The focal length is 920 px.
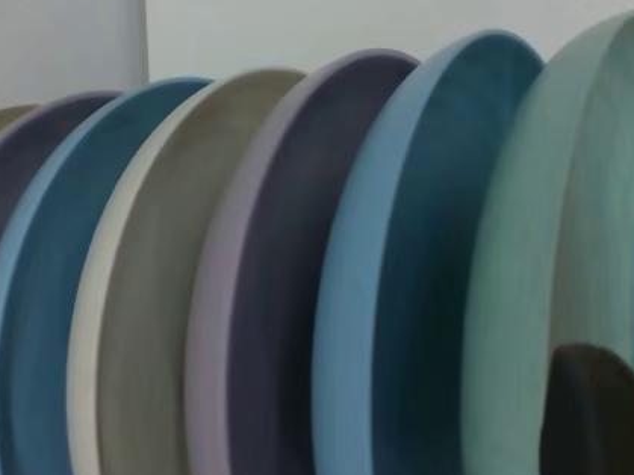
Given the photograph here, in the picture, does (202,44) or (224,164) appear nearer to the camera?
(224,164)

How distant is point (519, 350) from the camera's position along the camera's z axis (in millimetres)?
184

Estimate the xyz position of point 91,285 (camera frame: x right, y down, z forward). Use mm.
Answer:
(-56, 12, 230)

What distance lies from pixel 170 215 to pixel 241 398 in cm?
6.1

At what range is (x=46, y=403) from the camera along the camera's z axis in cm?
24.7

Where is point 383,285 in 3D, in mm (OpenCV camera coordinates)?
(14, 10, 199)

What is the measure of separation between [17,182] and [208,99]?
6.7 cm

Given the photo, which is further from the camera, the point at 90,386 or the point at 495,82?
the point at 495,82

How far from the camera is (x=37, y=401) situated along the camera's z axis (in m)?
0.246

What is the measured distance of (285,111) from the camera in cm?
24.3

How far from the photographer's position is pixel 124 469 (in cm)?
23.1

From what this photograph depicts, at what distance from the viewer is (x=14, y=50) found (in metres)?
0.406

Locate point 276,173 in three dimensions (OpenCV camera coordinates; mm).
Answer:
(-10, -16, 229)

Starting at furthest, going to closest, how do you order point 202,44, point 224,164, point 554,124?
point 202,44
point 224,164
point 554,124

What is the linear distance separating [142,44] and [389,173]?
0.298 m

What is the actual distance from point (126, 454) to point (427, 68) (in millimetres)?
124

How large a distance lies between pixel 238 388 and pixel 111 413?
0.039m

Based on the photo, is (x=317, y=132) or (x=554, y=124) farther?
(x=317, y=132)

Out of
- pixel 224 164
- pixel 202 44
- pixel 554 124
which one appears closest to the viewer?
pixel 554 124

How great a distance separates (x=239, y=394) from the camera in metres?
0.210

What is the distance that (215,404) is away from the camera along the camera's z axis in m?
0.208

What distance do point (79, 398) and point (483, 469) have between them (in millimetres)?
99

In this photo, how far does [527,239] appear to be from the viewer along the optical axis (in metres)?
0.188
